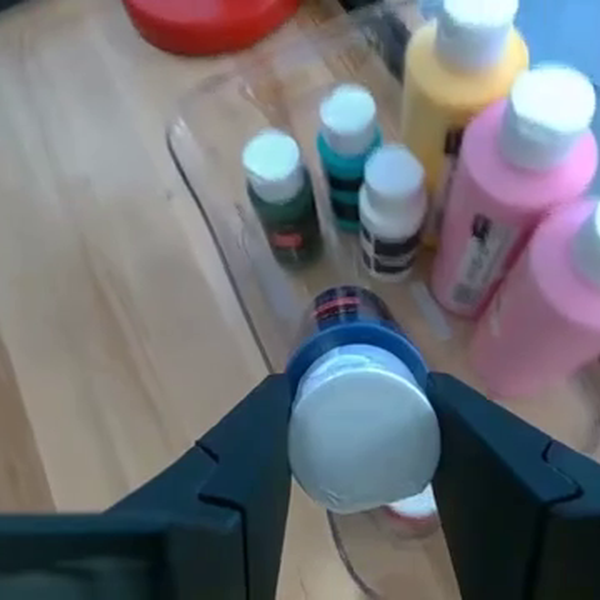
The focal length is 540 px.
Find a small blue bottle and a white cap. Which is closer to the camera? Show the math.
Small blue bottle: pixel (350, 132), depth ≈ 25.5 cm
White cap: pixel (550, 110), depth ≈ 17.4 cm
Comparison: 17.4 < 25.5
Answer: white cap
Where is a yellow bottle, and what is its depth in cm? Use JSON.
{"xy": [469, 52], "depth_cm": 19.9}
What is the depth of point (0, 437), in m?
0.328
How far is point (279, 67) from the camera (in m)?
0.401
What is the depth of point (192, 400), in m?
0.323
